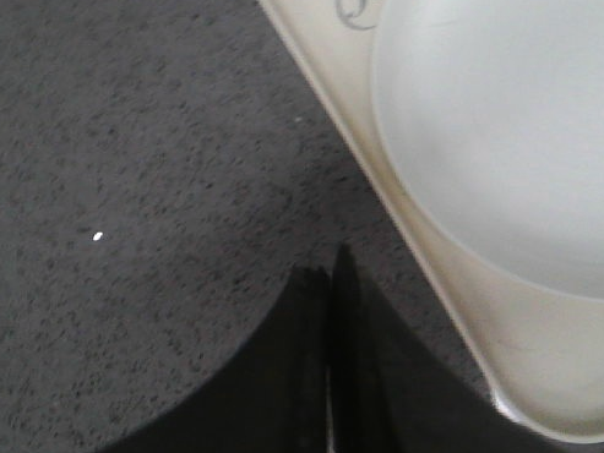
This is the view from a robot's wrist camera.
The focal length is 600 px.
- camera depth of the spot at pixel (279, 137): 29 cm
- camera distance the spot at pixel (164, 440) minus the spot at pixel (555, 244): -18 cm
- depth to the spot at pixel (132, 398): 29 cm
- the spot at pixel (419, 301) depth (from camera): 27 cm
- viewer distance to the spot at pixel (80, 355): 30 cm
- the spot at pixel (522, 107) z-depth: 26 cm
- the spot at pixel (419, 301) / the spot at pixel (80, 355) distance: 16 cm
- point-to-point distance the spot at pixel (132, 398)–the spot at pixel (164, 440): 24 cm
